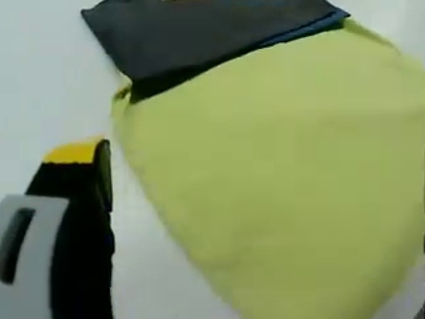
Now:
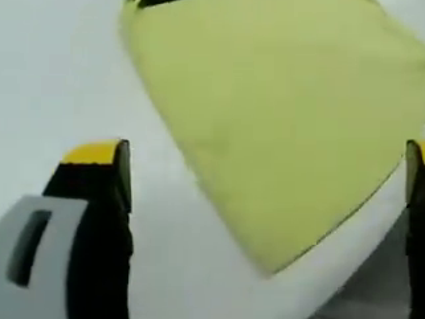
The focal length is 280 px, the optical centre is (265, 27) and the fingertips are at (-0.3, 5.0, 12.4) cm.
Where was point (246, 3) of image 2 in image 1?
[249, 74]
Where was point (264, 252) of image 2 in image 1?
out of view
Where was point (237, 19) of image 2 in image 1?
[241, 101]
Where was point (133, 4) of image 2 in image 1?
[122, 103]
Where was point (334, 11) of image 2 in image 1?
[346, 64]
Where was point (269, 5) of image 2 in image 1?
[274, 72]
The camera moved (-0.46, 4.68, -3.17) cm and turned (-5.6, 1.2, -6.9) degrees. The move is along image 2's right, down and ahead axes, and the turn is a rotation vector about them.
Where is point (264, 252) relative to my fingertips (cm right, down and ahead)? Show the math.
In image 1: out of view, so can't triangulate
Estimated depth ≈ 12.0 cm
Right of the camera ≈ 0.0 cm
Down from the camera ≈ 12.8 cm
From the fingertips = (right, down, depth) - fingertips = (0.0, 12.8, 12.0) - (-0.3, 5.0, 12.4) = (0.3, 7.8, -0.4) cm
Between the fingers? no
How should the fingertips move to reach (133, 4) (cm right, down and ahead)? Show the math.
In image 1: (122, 103)
Lens distortion: too large to triangulate
Estimated depth ≈ 23.8 cm
Right of the camera ≈ -12.2 cm
Down from the camera ≈ -2.1 cm
From the fingertips = (right, down, depth) - fingertips = (-12.2, -2.1, 23.8) - (-0.3, 5.0, 12.4) = (-11.9, -7.1, 11.4) cm
Between the fingers? no
